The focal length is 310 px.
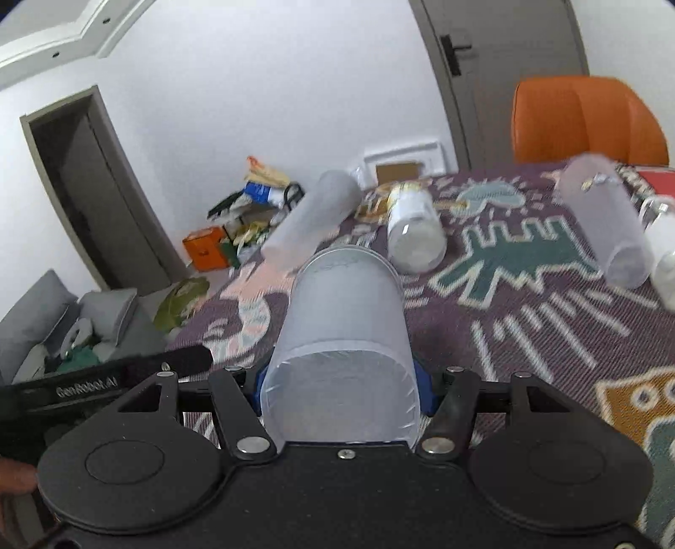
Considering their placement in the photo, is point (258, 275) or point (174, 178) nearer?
point (258, 275)

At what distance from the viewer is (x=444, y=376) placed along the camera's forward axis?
100 millimetres

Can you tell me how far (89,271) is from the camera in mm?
1760

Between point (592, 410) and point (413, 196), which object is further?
point (413, 196)

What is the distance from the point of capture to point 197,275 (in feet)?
8.47

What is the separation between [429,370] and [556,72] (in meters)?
1.78

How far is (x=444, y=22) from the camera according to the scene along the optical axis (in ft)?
3.64

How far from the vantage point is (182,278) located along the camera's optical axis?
8.590 ft

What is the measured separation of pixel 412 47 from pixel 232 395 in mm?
1738

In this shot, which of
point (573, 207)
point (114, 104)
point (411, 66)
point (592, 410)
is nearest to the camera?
point (592, 410)

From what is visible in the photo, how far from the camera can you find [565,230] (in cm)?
29.4

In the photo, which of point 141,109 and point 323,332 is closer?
point 323,332

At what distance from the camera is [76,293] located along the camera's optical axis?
1625 millimetres

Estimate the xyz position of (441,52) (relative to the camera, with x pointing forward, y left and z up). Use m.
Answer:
(1.226, -0.477, 1.135)

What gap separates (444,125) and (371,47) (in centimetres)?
57.4

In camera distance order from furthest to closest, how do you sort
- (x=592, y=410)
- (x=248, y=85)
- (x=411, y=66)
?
(x=248, y=85) > (x=411, y=66) > (x=592, y=410)

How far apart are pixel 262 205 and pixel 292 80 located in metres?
0.81

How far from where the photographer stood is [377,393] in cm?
9.5

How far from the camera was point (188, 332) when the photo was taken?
0.39 meters

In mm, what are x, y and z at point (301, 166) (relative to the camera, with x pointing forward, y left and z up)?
(1874, 276, 709)

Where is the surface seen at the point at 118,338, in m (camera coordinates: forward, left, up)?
(1.195, 1.086, -0.283)

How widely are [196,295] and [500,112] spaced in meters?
2.37

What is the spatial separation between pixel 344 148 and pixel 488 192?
147.3 centimetres
